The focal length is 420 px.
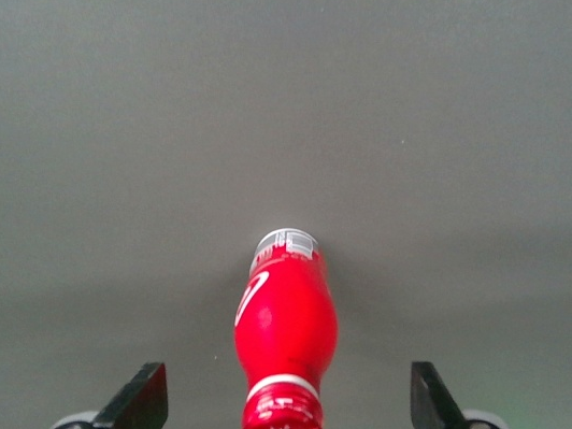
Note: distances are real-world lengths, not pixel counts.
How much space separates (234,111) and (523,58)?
201 millimetres

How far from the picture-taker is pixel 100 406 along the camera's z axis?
0.332m

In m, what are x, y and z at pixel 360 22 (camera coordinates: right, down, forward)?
(0.049, -0.126, 0.272)

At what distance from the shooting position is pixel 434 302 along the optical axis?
1.032 feet

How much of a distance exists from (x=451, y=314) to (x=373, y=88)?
0.183 metres

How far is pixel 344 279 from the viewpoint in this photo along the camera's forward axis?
0.310 metres

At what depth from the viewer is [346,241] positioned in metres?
0.304

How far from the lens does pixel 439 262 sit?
308mm

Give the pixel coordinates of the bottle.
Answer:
(284, 368)

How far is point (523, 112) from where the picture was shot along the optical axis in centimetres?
28.5

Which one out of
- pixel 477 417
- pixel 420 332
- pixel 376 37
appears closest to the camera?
pixel 477 417

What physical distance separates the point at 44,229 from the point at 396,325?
268mm

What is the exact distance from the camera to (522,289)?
31.3 cm

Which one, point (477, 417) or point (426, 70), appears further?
point (426, 70)

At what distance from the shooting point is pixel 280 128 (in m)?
0.286

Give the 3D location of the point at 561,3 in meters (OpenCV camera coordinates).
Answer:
(0.185, -0.142, 0.269)
